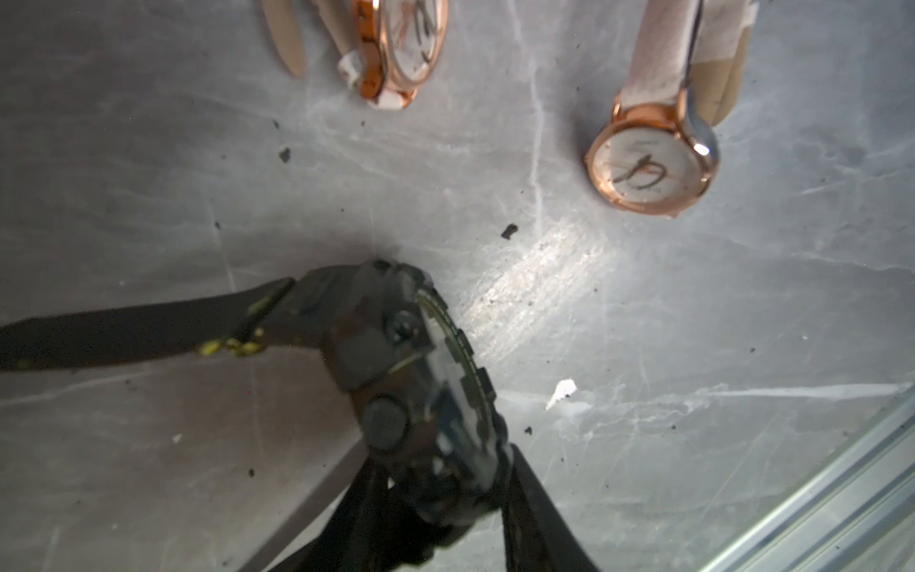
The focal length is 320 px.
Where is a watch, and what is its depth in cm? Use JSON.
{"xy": [398, 26], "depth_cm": 7.4}
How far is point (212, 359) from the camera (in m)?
0.10
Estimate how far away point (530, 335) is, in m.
0.11
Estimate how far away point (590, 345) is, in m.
0.12
